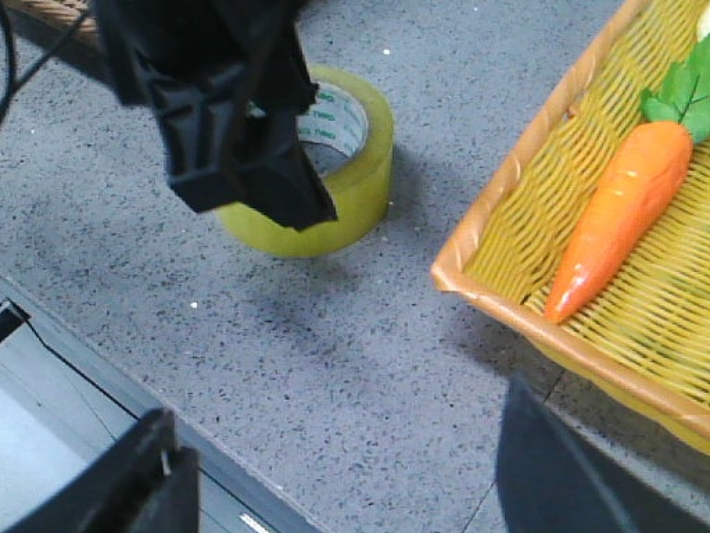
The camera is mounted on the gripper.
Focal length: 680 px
> Looking at this photo, what's the depth of the spot at (638, 378)? (in inches)
10.7 inches
> Looking at this photo, what's the depth of the spot at (513, 15)? (in inches)
20.5 inches
> Looking at this photo, what's the depth of the spot at (221, 361)? (in inches)
13.7 inches
> Looking at this photo, what's the depth of the spot at (691, 153)? (in inches)
15.0 inches
> Looking at this photo, what's the depth of the spot at (706, 418)? (in inches)
10.4 inches
> Looking at this photo, what's the depth of the spot at (193, 179)? (in inches)
8.9 inches
> How much distance separates the camera from the spot at (269, 25)? (in inches)
9.6 inches
> How far is the spot at (193, 179) to the spot at (269, 25)? (in inches)
2.5 inches
